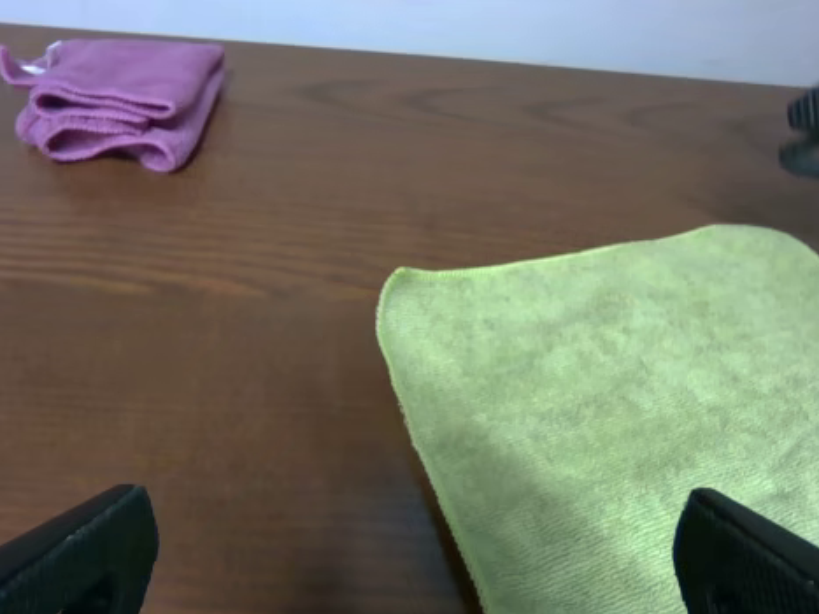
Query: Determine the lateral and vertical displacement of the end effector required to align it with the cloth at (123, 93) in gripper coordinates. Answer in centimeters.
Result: 18.6 left and 4.1 up
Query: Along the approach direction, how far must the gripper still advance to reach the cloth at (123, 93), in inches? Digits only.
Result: 12.6
